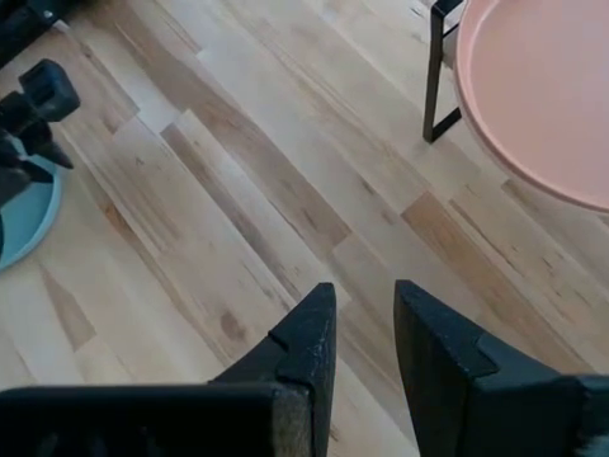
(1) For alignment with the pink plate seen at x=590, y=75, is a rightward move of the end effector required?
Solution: yes
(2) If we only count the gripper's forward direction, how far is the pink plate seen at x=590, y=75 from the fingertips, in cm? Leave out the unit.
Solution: 18
